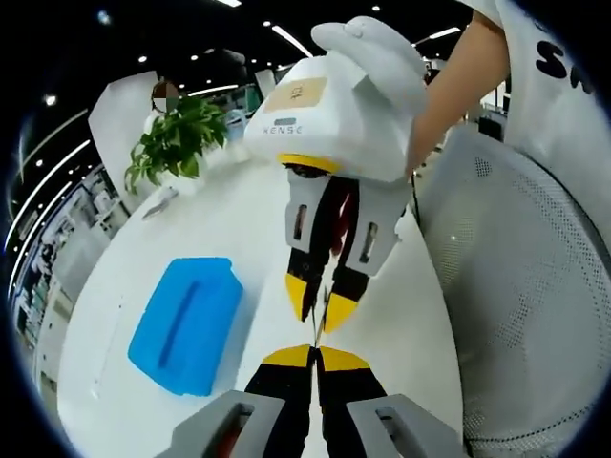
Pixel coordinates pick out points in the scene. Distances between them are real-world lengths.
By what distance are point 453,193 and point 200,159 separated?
650mm

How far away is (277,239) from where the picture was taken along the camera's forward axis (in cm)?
31.2

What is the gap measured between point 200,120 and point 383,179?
61.2 centimetres

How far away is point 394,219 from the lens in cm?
11.4

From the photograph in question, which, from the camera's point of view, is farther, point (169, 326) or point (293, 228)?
point (169, 326)

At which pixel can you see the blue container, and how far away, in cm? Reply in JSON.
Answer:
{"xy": [187, 324], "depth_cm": 22.2}

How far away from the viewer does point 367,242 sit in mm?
126

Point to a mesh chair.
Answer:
(534, 286)

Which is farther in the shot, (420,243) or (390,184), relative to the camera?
(420,243)

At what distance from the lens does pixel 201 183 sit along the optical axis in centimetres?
58.2

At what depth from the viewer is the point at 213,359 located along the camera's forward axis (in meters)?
0.174

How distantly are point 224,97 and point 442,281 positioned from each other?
5.896 meters

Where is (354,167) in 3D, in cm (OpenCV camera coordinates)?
(1.5, -3.1, 7.4)

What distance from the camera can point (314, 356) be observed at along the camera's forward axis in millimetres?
96

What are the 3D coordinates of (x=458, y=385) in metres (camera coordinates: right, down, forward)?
(0.135, 0.132, 0.119)

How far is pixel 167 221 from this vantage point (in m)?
0.477

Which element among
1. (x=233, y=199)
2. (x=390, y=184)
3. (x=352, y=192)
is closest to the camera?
(x=390, y=184)

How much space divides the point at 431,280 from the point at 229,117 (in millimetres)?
759

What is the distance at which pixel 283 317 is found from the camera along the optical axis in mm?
216
